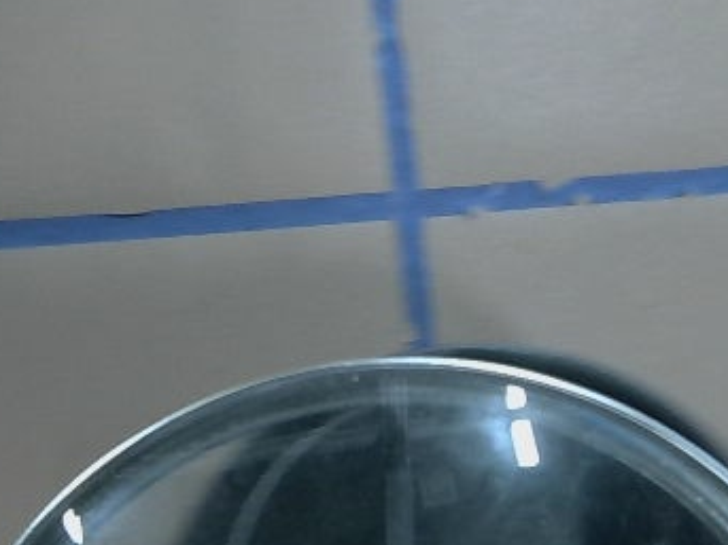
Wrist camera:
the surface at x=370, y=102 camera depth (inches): 14.0
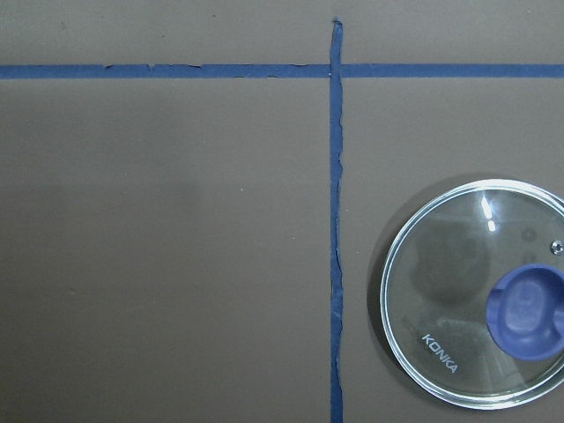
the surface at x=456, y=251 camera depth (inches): 12.1
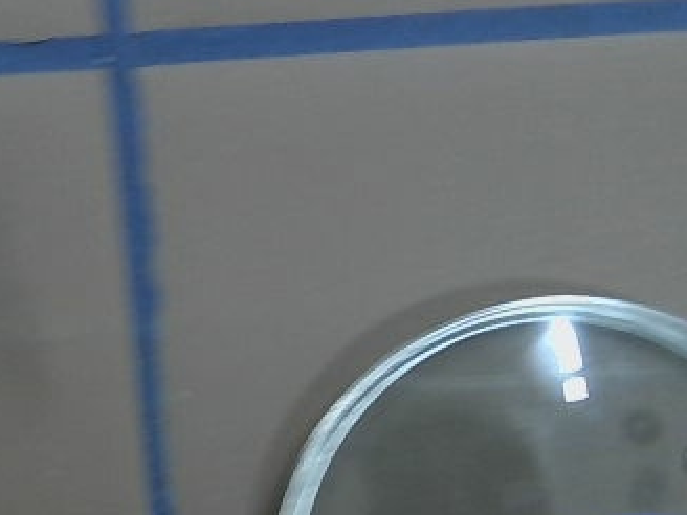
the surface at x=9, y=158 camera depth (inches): 10.9
